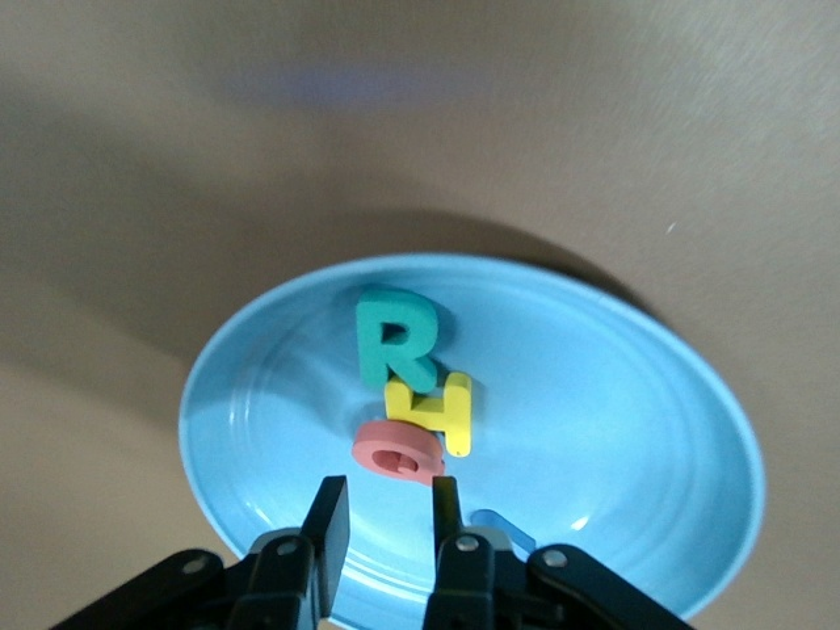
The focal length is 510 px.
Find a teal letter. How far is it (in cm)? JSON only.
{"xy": [395, 320], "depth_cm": 15.5}
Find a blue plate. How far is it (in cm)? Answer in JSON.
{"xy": [617, 449], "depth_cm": 17.8}
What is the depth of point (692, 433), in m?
0.164
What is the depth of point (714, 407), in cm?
14.7
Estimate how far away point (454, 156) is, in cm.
13.9
